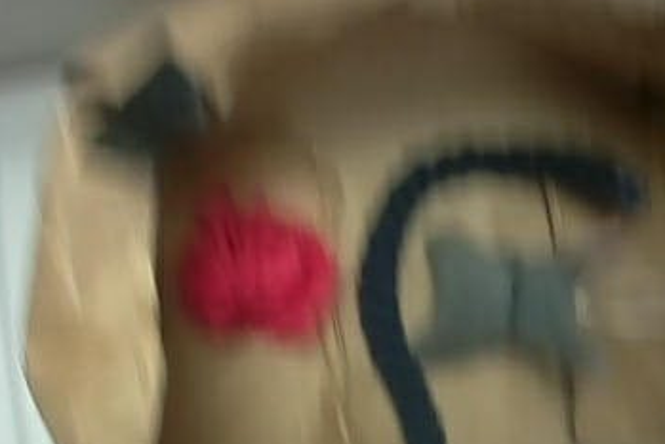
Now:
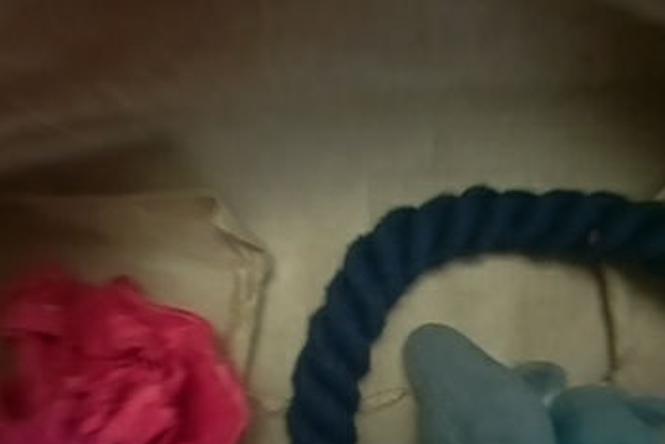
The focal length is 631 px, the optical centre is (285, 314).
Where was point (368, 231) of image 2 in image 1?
[399, 160]
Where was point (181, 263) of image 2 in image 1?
[289, 182]
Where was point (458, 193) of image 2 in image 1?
[452, 136]
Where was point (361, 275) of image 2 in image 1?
[396, 190]
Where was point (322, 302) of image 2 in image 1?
[372, 205]
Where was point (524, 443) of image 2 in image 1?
[496, 276]
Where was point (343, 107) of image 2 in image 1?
[379, 90]
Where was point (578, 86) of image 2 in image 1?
[523, 68]
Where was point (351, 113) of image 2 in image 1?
[384, 94]
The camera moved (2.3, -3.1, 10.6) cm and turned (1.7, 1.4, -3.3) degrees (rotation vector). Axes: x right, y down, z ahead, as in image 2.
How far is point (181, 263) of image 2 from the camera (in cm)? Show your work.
Same point in image 1: (289, 182)
Lens distortion: small
With the camera's turn undone = (289, 182) rotated by (-1.7, -1.4, 3.3) degrees = (281, 201)
Parallax in x = 281 - 181 = 100 px
Pixels from centre = 281 - 285 = -4 px
Depth = (focal length * move right - pixels from centre * move ahead) / parallax = (631 * 2.3 - (-4) * 10.6) / 100 = (1451.3 - (-42.4)) / 100 = 1493.7 / 100 = 14.9 cm
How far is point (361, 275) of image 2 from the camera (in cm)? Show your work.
Same point in image 1: (396, 190)
Lens distortion: small
With the camera's turn undone = (396, 190) rotated by (-1.7, -1.4, 3.3) degrees = (386, 216)
Parallax in y = 216 - 275 = -59 px
Pixels from centre = 216 - 314 = -98 px
Depth = (focal length * move down - pixels from centre * move ahead) / parallax = (631 * (-3.1) - (-98) * 10.6) / (-59) = (-1956.1 - (-1038.8)) / (-59) = -917.3 / (-59) = 15.5 cm
